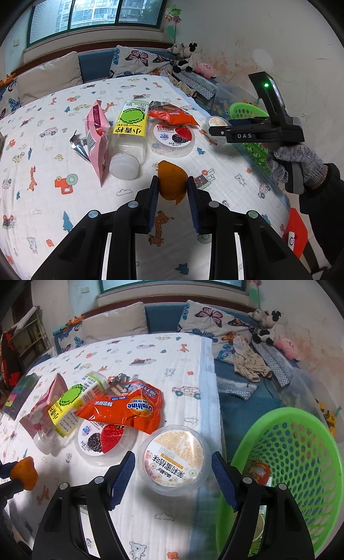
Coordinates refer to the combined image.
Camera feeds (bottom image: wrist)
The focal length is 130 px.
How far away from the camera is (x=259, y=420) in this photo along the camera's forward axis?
0.439 feet

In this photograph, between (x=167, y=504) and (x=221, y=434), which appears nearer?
(x=167, y=504)

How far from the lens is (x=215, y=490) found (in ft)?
0.409

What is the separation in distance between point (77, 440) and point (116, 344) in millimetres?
347

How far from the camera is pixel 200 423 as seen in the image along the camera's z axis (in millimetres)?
176

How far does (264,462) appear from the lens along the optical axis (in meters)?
0.249

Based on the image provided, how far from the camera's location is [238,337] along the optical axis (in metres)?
0.750

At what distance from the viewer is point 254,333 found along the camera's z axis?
75.6 cm

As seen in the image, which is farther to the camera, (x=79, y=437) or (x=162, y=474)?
(x=79, y=437)

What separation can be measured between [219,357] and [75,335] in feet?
4.293

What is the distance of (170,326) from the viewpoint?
88.9 cm

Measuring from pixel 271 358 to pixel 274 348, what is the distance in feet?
0.325

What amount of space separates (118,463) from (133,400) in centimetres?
8.0

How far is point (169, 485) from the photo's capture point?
0.110 m

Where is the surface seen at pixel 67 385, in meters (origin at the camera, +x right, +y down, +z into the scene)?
(-0.262, -0.084, 0.246)

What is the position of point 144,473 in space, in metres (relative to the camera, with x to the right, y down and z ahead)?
(-0.026, 0.050, 0.113)

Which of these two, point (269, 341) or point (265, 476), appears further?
point (269, 341)
